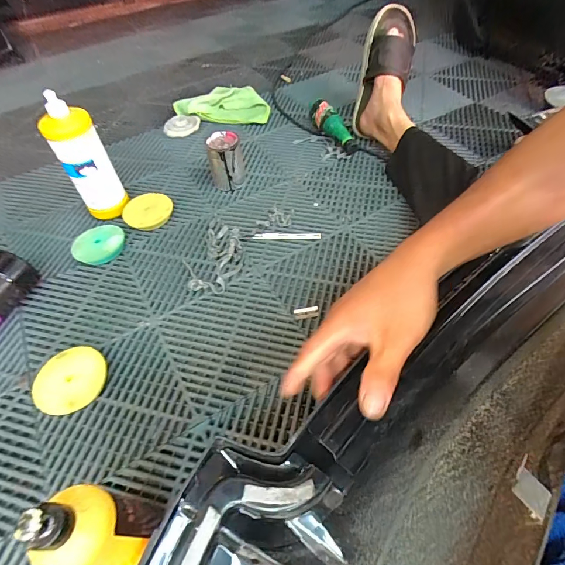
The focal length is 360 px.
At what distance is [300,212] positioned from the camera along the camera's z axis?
29.30 inches

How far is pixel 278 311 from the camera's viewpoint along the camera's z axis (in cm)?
60.1

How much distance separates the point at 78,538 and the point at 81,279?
48.0 centimetres

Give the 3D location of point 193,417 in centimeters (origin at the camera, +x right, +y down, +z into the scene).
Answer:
(-12.4, 18.9, 50.2)

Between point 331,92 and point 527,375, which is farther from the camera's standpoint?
point 331,92

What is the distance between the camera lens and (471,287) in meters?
0.366

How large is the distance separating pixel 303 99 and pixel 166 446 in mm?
931

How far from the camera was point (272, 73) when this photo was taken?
1.122 m

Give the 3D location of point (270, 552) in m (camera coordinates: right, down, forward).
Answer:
(-0.008, 0.189, 0.251)

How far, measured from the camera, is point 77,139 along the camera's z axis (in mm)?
623

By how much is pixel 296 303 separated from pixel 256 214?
0.231 m

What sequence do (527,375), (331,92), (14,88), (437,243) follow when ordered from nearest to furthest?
(437,243) → (527,375) → (331,92) → (14,88)

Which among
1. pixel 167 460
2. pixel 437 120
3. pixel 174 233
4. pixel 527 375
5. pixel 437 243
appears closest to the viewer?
pixel 437 243

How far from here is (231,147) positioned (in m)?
0.719

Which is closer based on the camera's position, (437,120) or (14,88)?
(437,120)

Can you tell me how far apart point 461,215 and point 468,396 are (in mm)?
170

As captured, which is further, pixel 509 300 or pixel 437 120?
pixel 437 120

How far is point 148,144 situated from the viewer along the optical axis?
924mm

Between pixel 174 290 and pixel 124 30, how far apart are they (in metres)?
1.401

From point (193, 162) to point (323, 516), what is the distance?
789 mm

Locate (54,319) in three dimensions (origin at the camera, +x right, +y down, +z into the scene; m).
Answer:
(-0.391, 0.063, 0.614)

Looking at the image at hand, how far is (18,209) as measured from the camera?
79.6cm

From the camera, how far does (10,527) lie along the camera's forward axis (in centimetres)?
43.6
